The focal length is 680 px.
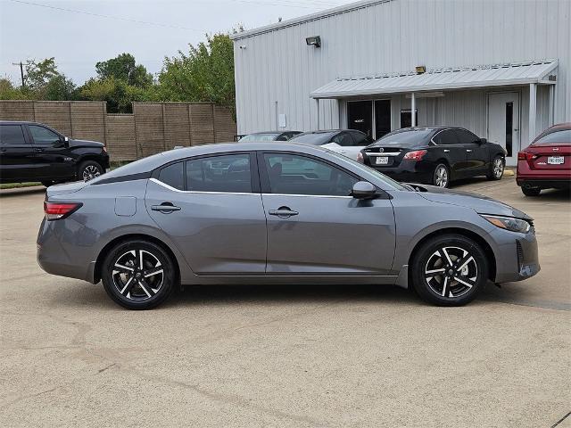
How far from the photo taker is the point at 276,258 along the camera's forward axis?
614 centimetres

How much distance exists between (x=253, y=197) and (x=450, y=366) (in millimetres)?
2417

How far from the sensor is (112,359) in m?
4.92

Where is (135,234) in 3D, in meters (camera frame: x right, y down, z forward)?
(-1.37, 0.19, 6.20)

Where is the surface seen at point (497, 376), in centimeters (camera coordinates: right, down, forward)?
(138, 106, 442)

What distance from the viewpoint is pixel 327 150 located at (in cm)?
664

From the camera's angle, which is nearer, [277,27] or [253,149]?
[253,149]

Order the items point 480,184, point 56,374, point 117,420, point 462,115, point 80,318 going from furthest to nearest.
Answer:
point 462,115
point 480,184
point 80,318
point 56,374
point 117,420

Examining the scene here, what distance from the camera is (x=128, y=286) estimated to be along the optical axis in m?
6.21

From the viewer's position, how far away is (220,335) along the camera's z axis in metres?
5.44

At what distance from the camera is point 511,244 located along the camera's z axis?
608cm

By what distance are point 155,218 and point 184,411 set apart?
2494 mm

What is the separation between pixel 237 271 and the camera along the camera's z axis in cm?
618

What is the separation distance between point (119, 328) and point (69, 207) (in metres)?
1.31

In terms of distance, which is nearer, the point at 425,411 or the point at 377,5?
the point at 425,411

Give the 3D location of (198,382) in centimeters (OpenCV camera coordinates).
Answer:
(-57, 110, 444)

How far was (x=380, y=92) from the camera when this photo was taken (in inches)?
913

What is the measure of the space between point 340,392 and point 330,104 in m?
22.9

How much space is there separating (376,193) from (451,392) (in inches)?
94.2

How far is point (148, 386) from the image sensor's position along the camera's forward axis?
4.39 meters

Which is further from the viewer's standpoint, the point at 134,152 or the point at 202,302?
the point at 134,152

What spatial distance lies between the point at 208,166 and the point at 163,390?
2.59 meters

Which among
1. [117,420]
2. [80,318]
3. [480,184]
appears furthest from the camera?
[480,184]
